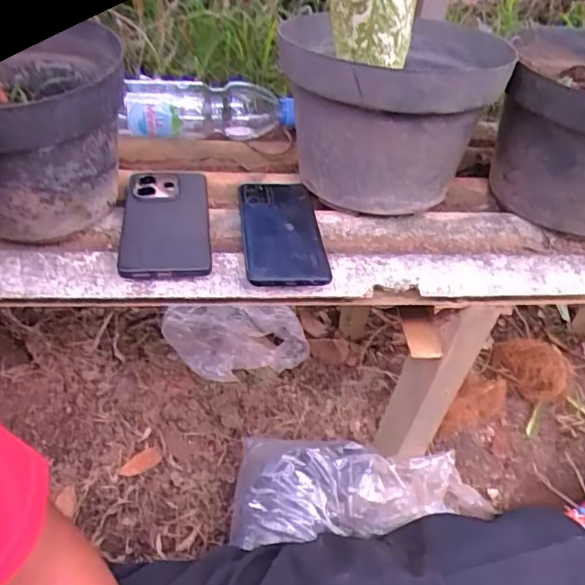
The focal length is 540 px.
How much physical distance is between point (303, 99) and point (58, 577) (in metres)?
0.454

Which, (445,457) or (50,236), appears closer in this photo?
(50,236)

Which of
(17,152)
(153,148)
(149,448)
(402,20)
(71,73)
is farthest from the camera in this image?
(149,448)

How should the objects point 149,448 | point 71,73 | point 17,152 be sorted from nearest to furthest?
point 17,152, point 71,73, point 149,448

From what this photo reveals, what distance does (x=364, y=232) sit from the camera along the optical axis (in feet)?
1.833

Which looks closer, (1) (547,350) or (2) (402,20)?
(2) (402,20)

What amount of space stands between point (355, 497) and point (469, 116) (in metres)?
0.488

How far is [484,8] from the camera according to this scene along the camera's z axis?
57.68 inches

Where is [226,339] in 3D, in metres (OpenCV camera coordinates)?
(-0.114, 0.081, 0.946)

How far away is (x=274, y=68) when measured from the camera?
1.679 m

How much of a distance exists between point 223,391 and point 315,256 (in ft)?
1.737

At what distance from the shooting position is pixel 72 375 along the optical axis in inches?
37.50

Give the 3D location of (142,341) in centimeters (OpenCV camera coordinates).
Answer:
(-28.3, 9.2, 103.0)

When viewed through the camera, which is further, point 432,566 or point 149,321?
point 149,321

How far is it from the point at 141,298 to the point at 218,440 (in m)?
0.469

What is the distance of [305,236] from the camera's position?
50.9 cm

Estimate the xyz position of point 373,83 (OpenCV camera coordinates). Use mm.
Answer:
(66, -171, 447)

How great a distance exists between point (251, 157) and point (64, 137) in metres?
0.282

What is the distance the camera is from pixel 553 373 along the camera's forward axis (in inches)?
35.80

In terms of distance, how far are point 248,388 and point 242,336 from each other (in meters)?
0.096

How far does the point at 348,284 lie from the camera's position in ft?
1.632

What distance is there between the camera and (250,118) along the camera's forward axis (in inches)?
28.11

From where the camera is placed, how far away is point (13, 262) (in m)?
0.470
